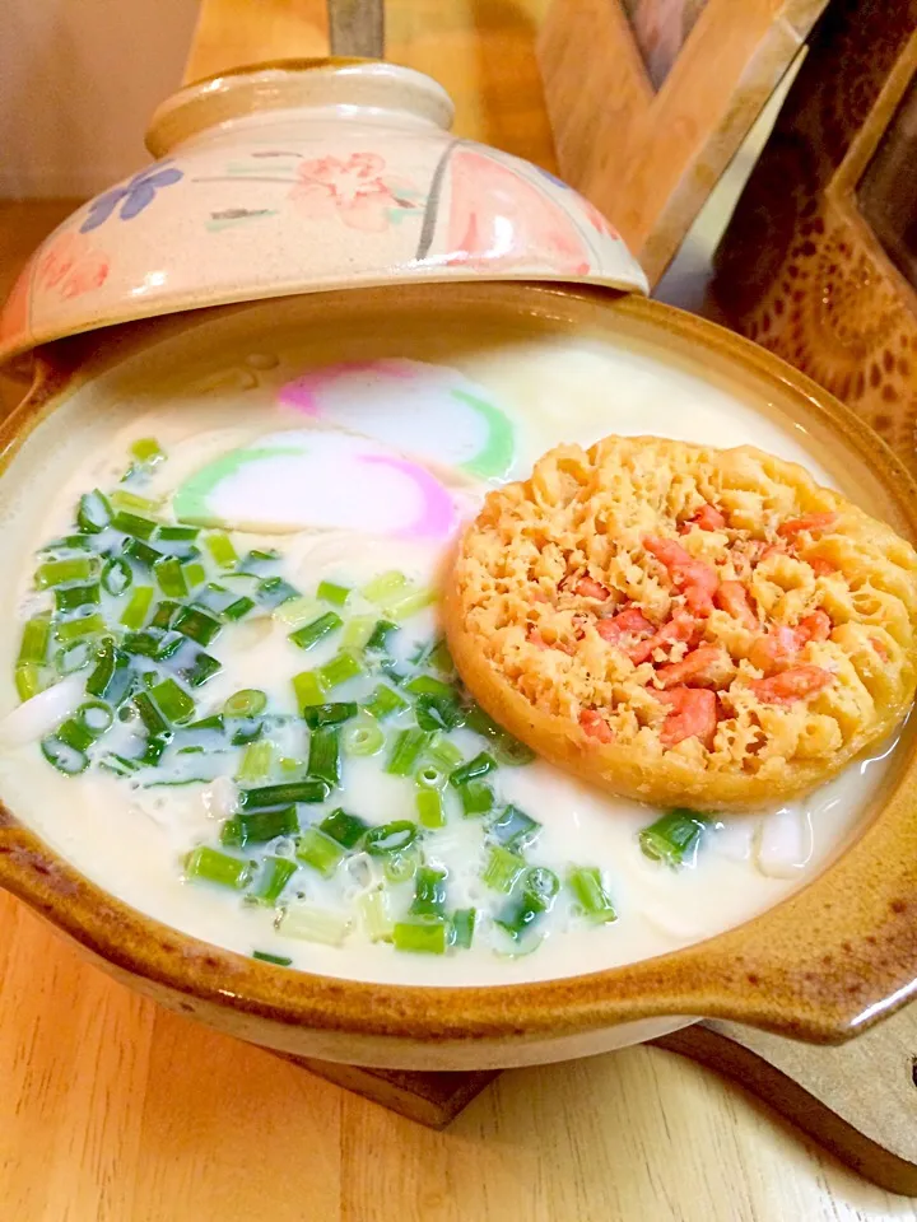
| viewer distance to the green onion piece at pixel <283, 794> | 256mm. |
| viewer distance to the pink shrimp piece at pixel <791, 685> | 253mm. |
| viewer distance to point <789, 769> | 248mm. |
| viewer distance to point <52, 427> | 312mm. |
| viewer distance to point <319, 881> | 246mm. |
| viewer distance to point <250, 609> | 289mm. |
